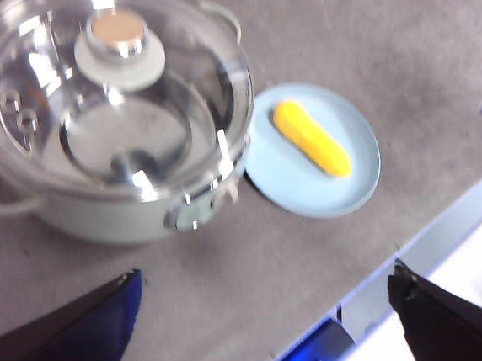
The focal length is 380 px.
> If a pointer landed on the corn when it was meant for the lid, which direction would correct it, left or right?
Left
> To get rid of the lid with a single half-width crop, which side should I cut away, right or left?
Left
